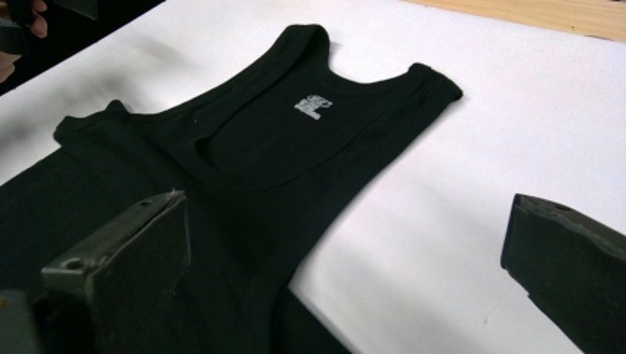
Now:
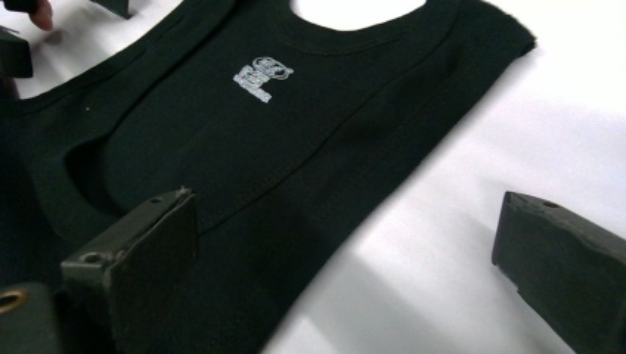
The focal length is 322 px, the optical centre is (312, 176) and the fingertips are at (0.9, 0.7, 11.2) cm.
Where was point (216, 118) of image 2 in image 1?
[286, 127]
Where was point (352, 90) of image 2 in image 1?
[367, 113]
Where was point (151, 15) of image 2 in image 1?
[230, 68]
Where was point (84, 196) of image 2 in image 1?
[211, 165]
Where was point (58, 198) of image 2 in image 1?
[190, 166]
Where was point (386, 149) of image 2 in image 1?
[387, 142]
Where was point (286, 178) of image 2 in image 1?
[333, 156]
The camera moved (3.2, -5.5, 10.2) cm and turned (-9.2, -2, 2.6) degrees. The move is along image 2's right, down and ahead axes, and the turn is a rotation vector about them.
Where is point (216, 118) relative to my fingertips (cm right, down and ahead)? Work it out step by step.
Same point in image 1: (286, 127)
Lens distortion: small
With the camera's turn undone = (286, 127) rotated by (9.2, 2, -2.6) degrees = (293, 74)
Shift in x = 293 - 216 = 77 px
Pixels from centre = 293 - 312 = -19 px
Depth = (focal length * move right - pixels from centre * move ahead) / shift = (322 * 3.2 - (-19) * 10.2) / 77 = (1030.4 - (-193.8)) / 77 = 1224.2 / 77 = 15.9 cm
Right of the camera = (x - centre x) * depth / focal length = (216 - 312) * 15.9 / 322 = -4.7 cm
Down from the camera = (y - centre y) * depth / focal length = (118 - 176) * 15.9 / 322 = -2.9 cm
Offset = (right, down, depth) - fingertips = (-4.7, -2.9, 15.9) - (0.9, 0.7, 11.2) = (-5.6, -3.6, 4.7) cm
Between the fingers? no
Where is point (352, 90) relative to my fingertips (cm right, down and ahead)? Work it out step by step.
Same point in image 1: (367, 113)
Lens distortion: small, but the point shifts too little to triangulate reliably
Depth by eye ~ 14.1 cm
Right of the camera = (x - centre x) * depth / focal length = (352 - 312) * 14.1 / 322 = 1.8 cm
Down from the camera = (y - centre y) * depth / focal length = (90 - 176) * 14.1 / 322 = -3.8 cm
Offset = (right, down, depth) - fingertips = (1.8, -3.8, 14.1) - (0.9, 0.7, 11.2) = (0.9, -4.5, 2.9) cm
Between the fingers? no
